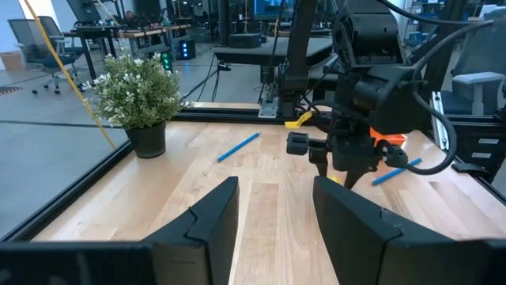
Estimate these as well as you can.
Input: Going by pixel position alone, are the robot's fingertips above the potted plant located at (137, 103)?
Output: no
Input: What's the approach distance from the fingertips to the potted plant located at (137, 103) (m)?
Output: 0.372m
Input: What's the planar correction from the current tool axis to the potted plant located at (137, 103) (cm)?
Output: 22.8cm left; 3.3cm down
